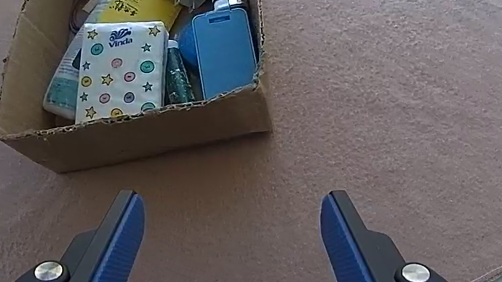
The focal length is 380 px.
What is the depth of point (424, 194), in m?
0.194
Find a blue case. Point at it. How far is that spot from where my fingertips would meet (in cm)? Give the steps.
Where the fingertips would meet: pixel (233, 205), depth ~ 12.9 cm
Blue case: pixel (223, 38), depth ~ 23.5 cm
Forward = object depth - fingertip depth = 23.5 - 12.9 = 10.6 cm
Right of the fingertips ~ -0.5 cm
Down from the fingertips ~ -7.5 cm
Distance = sqrt(forward**2 + right**2 + down**2) = sqrt(10.6**2 + (-0.5)**2 + (-7.5)**2) = 13.0 cm
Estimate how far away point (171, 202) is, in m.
0.225
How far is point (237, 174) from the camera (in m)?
0.225
